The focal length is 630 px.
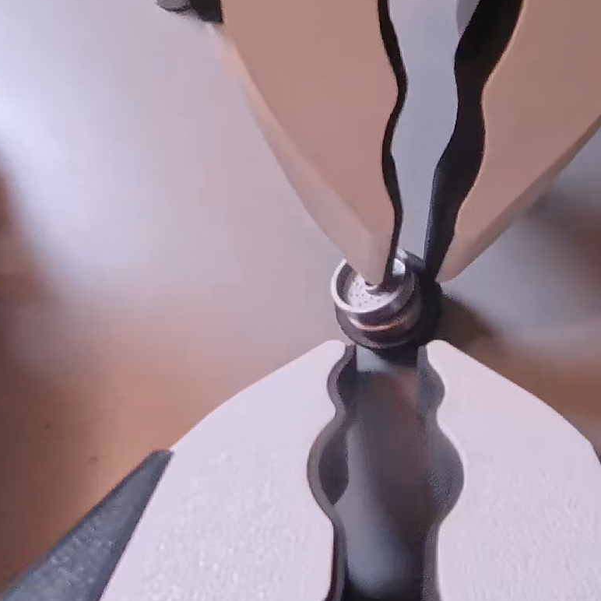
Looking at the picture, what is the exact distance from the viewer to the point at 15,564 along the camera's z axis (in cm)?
14.4

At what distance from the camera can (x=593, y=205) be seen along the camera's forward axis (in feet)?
0.498

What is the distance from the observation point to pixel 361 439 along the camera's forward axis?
0.461 ft

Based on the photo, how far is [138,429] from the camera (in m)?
0.151

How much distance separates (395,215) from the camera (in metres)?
0.110

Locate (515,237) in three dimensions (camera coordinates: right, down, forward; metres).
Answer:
(0.054, -0.014, 0.153)

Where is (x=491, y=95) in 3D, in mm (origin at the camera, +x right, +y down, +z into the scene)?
(29, -29, 95)

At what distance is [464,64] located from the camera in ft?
0.334

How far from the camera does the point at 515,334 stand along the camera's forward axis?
143 mm

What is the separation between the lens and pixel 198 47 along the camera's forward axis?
0.192 meters

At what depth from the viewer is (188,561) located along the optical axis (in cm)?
7.6
